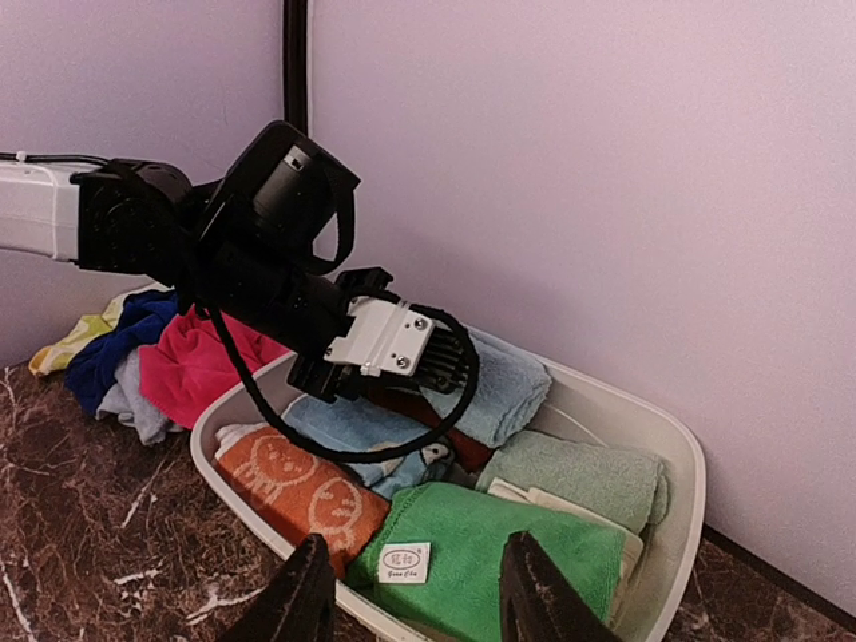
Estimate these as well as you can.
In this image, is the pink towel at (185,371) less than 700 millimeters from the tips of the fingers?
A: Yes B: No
A: Yes
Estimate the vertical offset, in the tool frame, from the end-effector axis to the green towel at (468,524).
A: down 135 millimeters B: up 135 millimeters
A: down 135 millimeters
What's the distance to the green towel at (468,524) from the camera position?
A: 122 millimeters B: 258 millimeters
B: 258 millimeters
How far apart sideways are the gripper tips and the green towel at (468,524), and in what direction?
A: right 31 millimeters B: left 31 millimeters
A: right 31 millimeters
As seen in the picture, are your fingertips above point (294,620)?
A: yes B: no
A: yes
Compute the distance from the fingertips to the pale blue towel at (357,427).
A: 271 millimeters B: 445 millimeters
A: 271 millimeters
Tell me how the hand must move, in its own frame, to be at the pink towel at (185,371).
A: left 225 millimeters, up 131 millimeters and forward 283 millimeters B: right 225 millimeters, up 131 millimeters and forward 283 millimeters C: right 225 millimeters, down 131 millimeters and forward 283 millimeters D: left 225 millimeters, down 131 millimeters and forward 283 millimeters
D: left 225 millimeters, down 131 millimeters and forward 283 millimeters
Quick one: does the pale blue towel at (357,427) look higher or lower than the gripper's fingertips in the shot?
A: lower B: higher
B: higher
